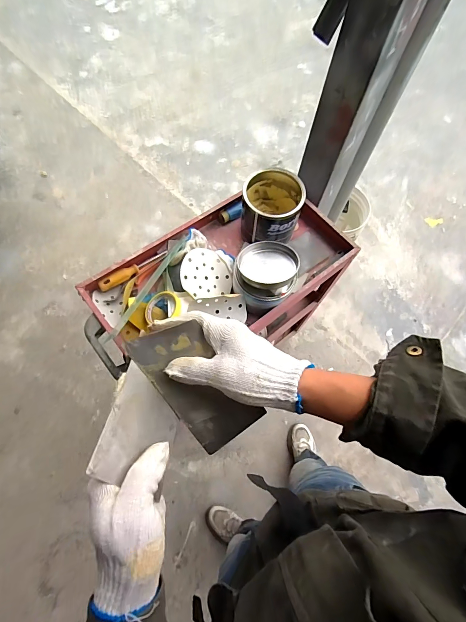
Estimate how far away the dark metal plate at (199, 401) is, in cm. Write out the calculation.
Edges: (152, 332), (235, 437)
True size across the view ~ 13.6 cm
Size in the image = sqrt((235 - 152)**2 + (437 - 332)**2) = 134 px
Focal length ~ 330 px
Depth = focal length * true size / size in the image = 330 * 13.6 / 134 = 33.5 cm
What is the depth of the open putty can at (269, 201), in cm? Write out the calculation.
Edges: (273, 169), (273, 241)
True size across the view ~ 19.2 cm
Size in the image = 241 - 169 = 72 px
Depth = focal length * true size / size in the image = 330 * 19.2 / 72 = 88.0 cm
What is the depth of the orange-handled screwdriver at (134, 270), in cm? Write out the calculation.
Edges: (97, 288), (166, 253)
True size across the view ~ 19.8 cm
Size in the image = sqrt((166 - 97)**2 + (288 - 253)**2) = 77 px
Depth = focal length * true size / size in the image = 330 * 19.8 / 77 = 84.9 cm
